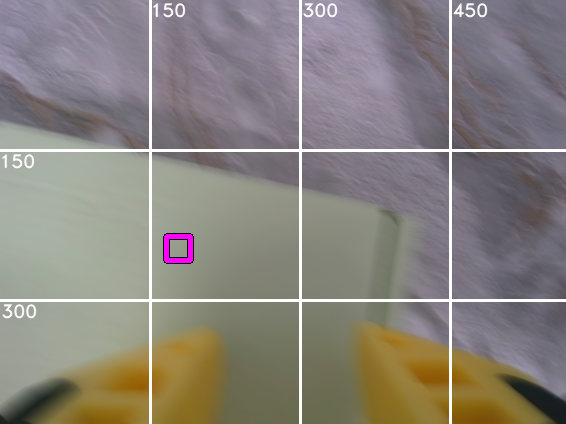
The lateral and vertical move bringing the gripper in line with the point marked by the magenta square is 35 mm to the left and 14 mm up.
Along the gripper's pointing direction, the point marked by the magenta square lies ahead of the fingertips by 25 mm.
